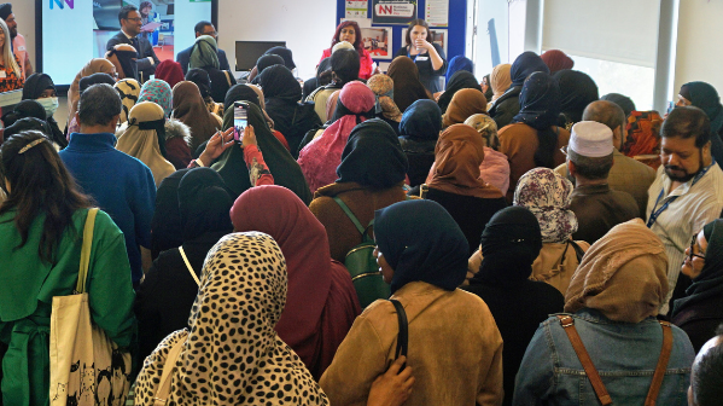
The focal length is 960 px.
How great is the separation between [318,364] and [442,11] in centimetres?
965

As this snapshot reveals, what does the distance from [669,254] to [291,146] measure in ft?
9.41

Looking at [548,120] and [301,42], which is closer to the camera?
[548,120]

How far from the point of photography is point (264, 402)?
2238 millimetres

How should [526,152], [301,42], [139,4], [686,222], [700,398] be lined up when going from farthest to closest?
[301,42]
[139,4]
[526,152]
[686,222]
[700,398]

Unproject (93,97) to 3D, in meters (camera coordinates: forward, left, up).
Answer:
(4.21, 1.19, 0.47)

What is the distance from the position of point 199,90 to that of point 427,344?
4.23 m

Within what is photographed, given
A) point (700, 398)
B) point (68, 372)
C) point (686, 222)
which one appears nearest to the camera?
point (700, 398)

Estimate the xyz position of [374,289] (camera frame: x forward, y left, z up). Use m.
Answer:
(3.45, -0.05, -0.31)

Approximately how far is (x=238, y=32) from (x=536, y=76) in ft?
29.1

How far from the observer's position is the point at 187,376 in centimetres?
218

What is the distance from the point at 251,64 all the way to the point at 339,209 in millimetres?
8844

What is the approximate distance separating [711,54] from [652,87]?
41.8 inches

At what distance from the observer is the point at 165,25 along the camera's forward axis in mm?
12038

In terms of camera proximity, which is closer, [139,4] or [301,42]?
[139,4]

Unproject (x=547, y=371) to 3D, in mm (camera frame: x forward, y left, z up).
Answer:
(2596, -501, -455)

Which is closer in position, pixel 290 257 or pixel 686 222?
pixel 290 257

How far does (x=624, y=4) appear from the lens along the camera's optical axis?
11894 mm

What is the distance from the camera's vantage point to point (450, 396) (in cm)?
272

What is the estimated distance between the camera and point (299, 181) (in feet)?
15.6

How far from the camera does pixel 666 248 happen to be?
4.32m

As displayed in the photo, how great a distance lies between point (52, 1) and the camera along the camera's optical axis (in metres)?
10.9

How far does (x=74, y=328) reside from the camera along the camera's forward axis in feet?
10.4
